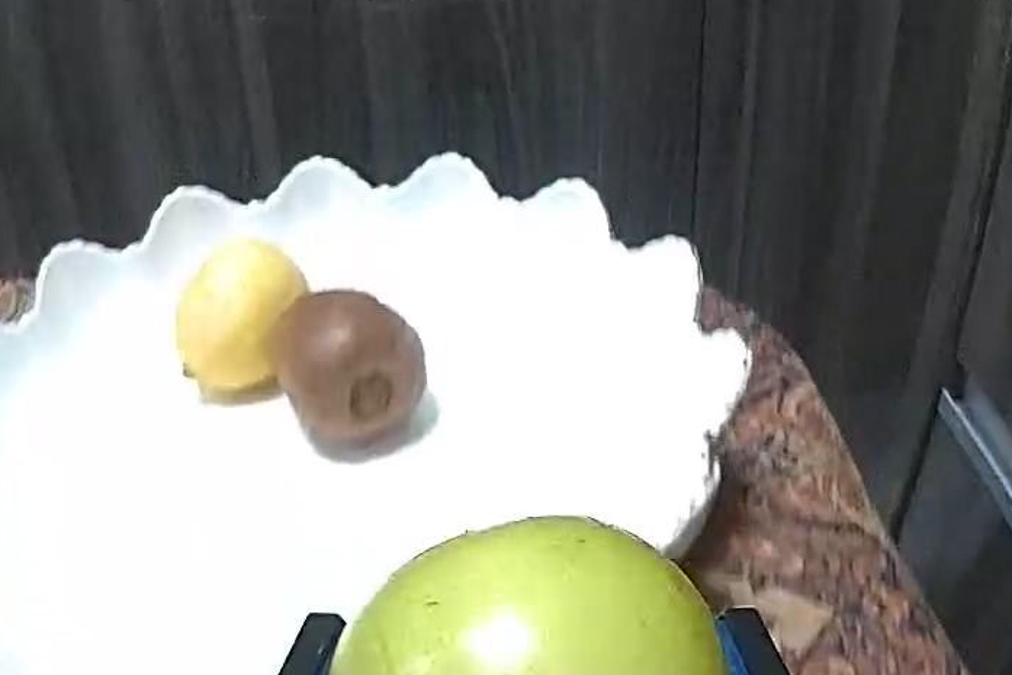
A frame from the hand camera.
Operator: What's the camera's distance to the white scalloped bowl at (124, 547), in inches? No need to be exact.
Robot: 11 inches
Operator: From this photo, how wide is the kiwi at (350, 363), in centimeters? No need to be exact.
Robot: 5 centimeters
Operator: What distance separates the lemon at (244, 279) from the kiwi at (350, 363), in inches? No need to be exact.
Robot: 3 inches
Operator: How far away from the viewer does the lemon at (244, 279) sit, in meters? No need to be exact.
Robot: 0.33 meters
